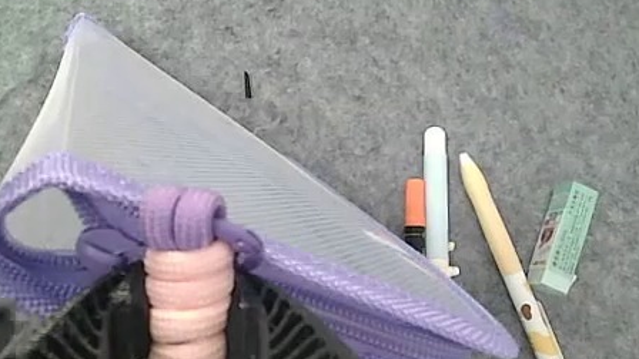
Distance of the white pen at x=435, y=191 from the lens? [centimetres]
33.6 centimetres
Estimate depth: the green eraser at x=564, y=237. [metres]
0.334 metres
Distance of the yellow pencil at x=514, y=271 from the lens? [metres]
0.333 metres
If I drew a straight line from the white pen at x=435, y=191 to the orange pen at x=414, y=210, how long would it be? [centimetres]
1.6 centimetres
